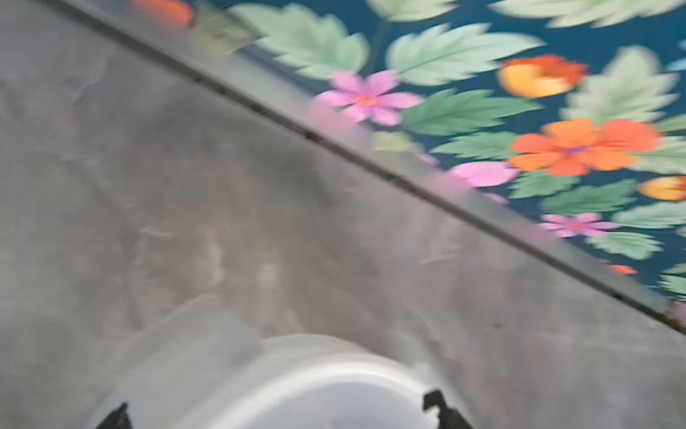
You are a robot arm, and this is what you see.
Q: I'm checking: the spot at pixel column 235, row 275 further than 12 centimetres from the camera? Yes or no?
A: yes
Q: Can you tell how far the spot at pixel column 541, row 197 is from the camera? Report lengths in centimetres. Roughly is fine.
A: 38 centimetres
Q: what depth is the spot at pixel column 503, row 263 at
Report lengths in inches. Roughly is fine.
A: 14 inches
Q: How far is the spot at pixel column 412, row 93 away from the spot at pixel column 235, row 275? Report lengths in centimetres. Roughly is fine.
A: 14 centimetres
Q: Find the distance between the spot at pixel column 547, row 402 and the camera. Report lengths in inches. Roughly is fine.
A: 15 inches
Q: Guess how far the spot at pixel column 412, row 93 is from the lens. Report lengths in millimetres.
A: 272 millimetres
